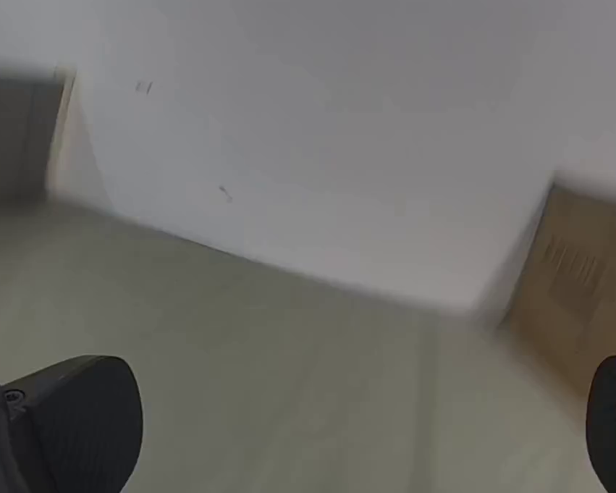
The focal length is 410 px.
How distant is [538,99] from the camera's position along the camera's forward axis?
1.034 meters

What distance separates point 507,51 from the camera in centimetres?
99.5

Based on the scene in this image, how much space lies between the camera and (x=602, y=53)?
3.176ft

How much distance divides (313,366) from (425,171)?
0.653 meters

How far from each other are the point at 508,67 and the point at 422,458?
1.037 metres

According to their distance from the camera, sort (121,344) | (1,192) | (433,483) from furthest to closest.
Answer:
1. (1,192)
2. (121,344)
3. (433,483)

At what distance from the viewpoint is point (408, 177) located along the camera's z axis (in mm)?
1121

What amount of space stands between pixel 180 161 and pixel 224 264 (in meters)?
0.319

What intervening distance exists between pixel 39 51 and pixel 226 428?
1.215 m

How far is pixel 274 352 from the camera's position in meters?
0.762

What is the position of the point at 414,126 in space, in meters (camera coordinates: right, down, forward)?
(0.294, -0.330, 1.078)

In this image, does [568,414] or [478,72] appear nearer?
[568,414]

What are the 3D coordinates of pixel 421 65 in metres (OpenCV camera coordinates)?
(0.310, -0.496, 1.026)

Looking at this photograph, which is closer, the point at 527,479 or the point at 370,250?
the point at 527,479

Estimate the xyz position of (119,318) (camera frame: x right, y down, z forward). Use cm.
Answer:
(-35.5, 14.4, 73.2)

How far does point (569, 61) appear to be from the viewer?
0.988m

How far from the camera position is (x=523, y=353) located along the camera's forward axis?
0.932 m

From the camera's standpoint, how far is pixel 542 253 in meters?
1.010

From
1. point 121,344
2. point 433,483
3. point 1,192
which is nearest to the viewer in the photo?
point 433,483

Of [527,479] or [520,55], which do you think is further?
[520,55]

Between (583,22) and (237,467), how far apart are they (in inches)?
56.01

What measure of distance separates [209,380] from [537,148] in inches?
42.44

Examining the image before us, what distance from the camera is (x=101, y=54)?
1.039 meters
